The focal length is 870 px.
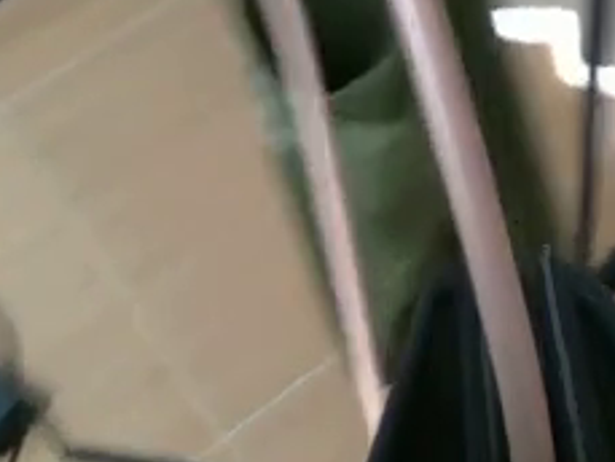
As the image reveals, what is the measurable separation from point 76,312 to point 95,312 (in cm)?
3.2

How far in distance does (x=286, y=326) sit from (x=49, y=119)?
640mm

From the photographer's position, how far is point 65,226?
4.867 ft

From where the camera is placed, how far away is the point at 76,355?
1.339 m

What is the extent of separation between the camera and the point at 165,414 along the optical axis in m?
1.239

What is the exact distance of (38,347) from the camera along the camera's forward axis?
4.495 ft

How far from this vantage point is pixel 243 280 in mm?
1315

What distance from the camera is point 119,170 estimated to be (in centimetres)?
151.4

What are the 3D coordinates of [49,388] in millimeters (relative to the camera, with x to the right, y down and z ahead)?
(-364, 229, 1325)

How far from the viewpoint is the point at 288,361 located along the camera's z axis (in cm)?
121.8

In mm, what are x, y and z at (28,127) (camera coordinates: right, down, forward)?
(-469, -173, 1634)

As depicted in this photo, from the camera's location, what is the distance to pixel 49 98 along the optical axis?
5.430ft

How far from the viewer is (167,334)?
4.290 feet

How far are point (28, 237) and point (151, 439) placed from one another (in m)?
0.446

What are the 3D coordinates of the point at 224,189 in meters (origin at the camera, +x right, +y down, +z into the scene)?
(-0.122, -0.062, 1.420)
